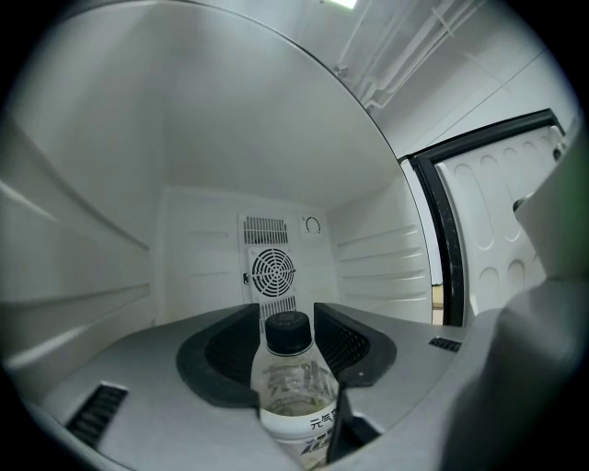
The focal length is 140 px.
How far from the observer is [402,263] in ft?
0.701

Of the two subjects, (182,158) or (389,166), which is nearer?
(182,158)

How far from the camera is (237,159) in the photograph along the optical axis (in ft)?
0.485

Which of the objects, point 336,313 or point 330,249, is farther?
point 330,249

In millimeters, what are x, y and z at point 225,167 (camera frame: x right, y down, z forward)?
(-87, -86, 157)

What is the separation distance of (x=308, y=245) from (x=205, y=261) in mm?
200

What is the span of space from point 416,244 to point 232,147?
30.9 centimetres

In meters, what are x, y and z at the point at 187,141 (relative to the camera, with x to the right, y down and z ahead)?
(-0.104, -0.092, 0.099)

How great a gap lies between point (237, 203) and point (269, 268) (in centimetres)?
12.0

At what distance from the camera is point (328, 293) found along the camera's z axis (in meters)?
0.300

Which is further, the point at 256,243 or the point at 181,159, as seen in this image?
the point at 256,243

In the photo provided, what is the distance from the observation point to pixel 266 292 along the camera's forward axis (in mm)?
210

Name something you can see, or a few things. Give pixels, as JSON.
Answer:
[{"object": "drink bottle", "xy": [294, 396]}]

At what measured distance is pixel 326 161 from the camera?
0.175 m

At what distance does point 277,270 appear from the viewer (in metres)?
0.229

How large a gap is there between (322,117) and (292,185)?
0.409 ft

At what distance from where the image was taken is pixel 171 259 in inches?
5.69

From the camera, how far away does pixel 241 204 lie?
0.225 m
